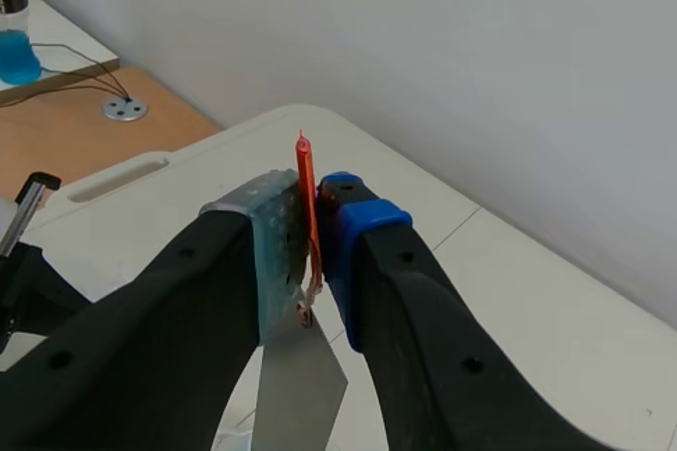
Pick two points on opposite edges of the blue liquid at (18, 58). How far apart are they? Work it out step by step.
Real span: about 9.1 cm
Endpoints: (17, 30), (19, 83)
Span in the image = sqrt((19 - 17)^2 + (83 - 30)^2) = 53 px
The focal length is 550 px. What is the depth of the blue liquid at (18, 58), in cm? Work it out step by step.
Depth = focal length * real span / span in the image = 550 * 9.1 / 53 = 94.4 cm
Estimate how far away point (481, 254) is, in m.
0.57
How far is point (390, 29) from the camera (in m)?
0.69
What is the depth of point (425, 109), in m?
0.71
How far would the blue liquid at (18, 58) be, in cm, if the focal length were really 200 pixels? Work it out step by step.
Depth = focal length * real span / span in the image = 200 * 9.1 / 53 = 34.3 cm
